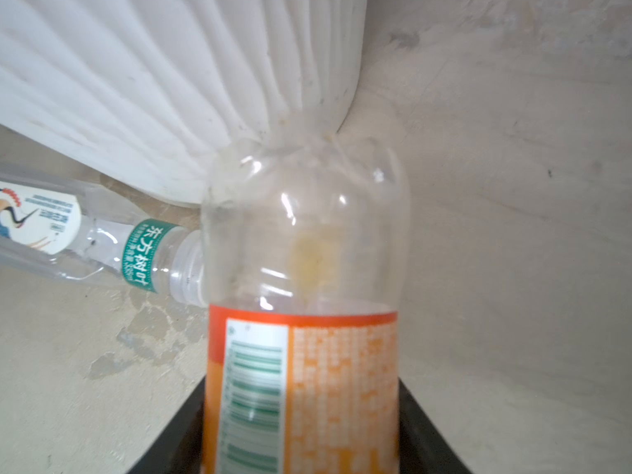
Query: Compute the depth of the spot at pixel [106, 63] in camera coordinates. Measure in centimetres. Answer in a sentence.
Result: Seen from the camera, the spot at pixel [106, 63] lies at a depth of 7.7 centimetres.
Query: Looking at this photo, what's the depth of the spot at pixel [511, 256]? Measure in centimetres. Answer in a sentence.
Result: Along the camera's viewing axis, the spot at pixel [511, 256] is 16.6 centimetres out.
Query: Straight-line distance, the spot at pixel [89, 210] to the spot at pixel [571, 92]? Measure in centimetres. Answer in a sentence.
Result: The spot at pixel [89, 210] and the spot at pixel [571, 92] are 29.5 centimetres apart.
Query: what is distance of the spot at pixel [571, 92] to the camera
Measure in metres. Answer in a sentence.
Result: Looking through the camera, the spot at pixel [571, 92] is about 0.185 metres away.
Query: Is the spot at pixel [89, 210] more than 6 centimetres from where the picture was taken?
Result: yes
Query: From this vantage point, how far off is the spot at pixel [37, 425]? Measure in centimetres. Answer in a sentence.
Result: From the viewpoint of this photo, the spot at pixel [37, 425] is 17.7 centimetres away.
